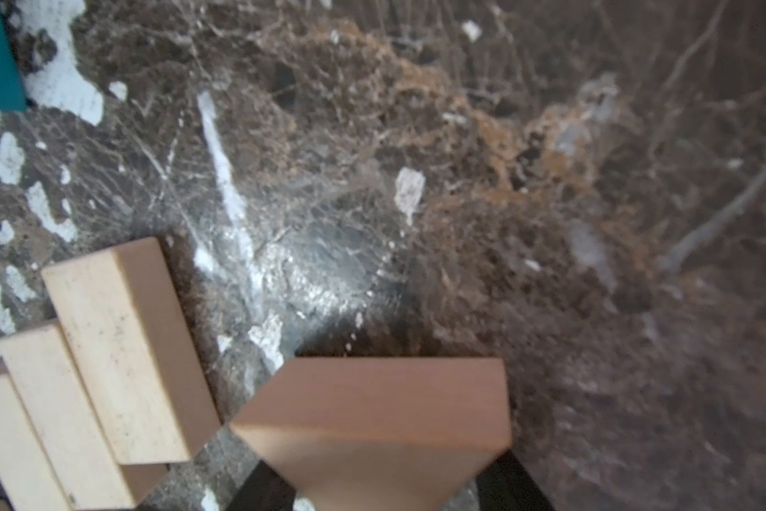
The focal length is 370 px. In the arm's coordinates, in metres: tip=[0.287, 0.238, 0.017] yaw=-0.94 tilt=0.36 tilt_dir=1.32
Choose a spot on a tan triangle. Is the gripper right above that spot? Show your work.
Tan triangle: at (375, 424)
Where the gripper would land: (386, 457)
Error right in the image ≈ 0.002 m
Error up in the image ≈ 0.022 m
Image right, in the arm's axes = (cos(yaw), sin(yaw)) = (cos(-0.94), sin(-0.94)) = (0.590, -0.808)
Image up, in the arm's axes = (-sin(yaw), cos(yaw)) = (0.808, 0.590)
Move = error right * image right + error up * image up = 0.002 * (0.590, -0.808) + 0.022 * (0.808, 0.590) = (0.019, 0.011) m
New position = tip + move = (0.287, 0.238) + (0.019, 0.011) = (0.306, 0.249) m
Length of the move = sqrt(0.019^2 + 0.011^2) = 0.022 m
Lined up (within 0.02 m)? 0.022 >= 0.02, so no
